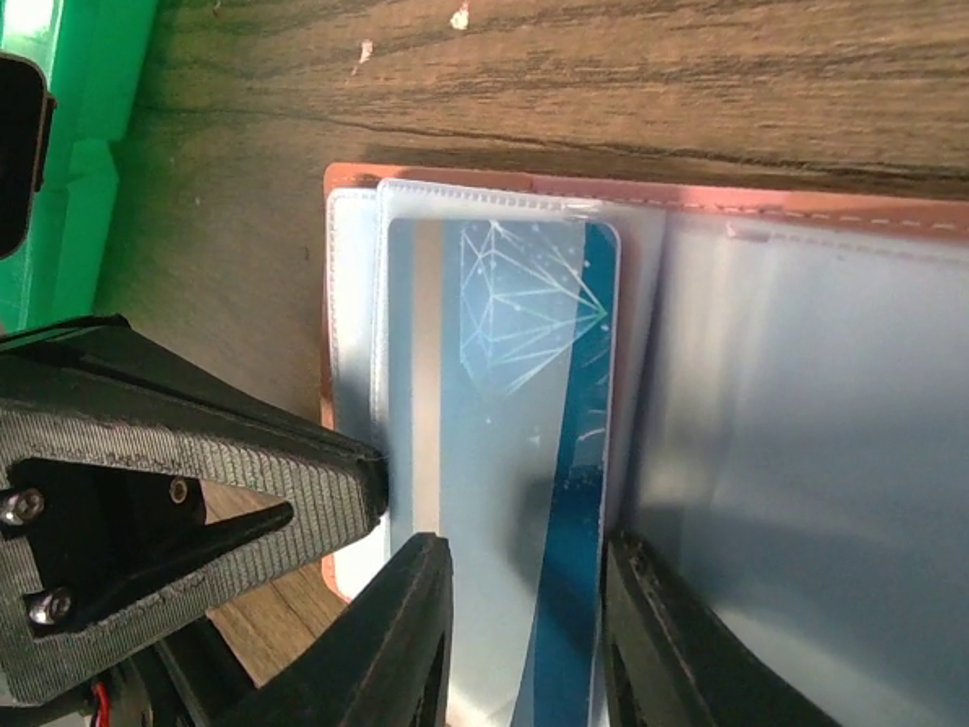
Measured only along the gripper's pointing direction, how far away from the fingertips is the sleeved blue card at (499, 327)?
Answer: approx. 2.1 centimetres
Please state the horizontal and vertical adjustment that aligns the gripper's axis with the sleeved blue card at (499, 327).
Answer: left 0.5 centimetres, then up 3.1 centimetres
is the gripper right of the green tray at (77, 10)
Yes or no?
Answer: yes
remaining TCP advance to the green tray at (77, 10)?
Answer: approx. 15.7 centimetres
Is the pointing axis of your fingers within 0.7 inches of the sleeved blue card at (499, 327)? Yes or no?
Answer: no
